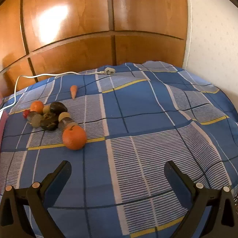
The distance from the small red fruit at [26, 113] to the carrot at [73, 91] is 15.3 centimetres.
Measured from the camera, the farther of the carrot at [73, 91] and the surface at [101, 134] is the carrot at [73, 91].
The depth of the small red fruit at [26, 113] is 23.2 centimetres.
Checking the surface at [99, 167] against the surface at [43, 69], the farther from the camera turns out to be the surface at [43, 69].
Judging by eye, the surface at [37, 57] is 35.4 centimetres from the camera.
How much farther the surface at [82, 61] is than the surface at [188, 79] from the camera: 6.0 centimetres.
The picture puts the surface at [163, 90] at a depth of 26.1 centimetres.
